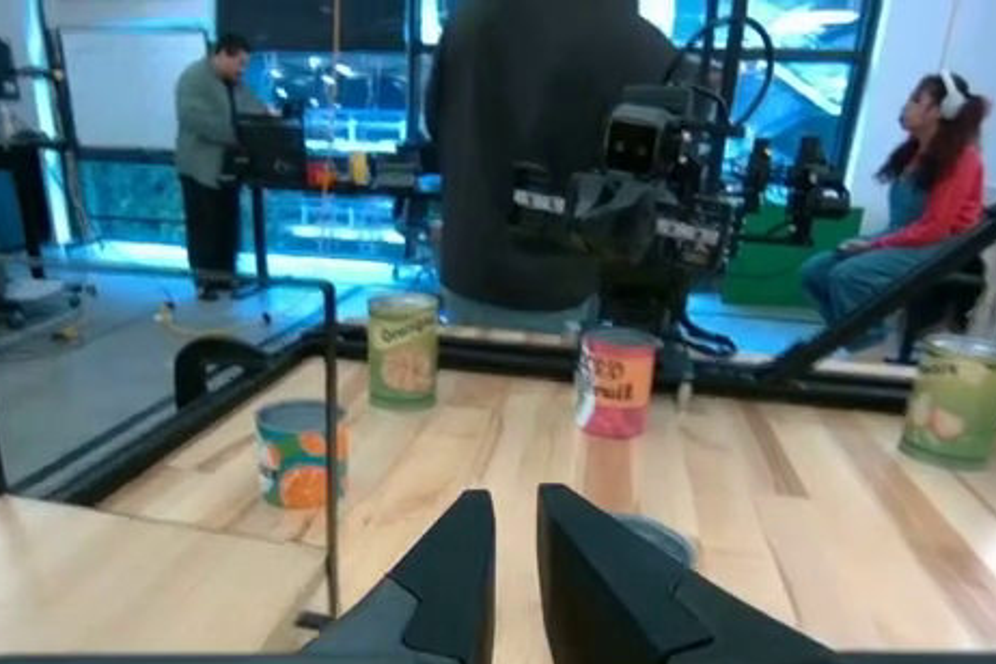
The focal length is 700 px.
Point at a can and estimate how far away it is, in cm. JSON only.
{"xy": [969, 367], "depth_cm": 54.7}
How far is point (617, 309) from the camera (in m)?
0.72
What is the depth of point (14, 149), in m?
3.99
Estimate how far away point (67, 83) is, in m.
4.61
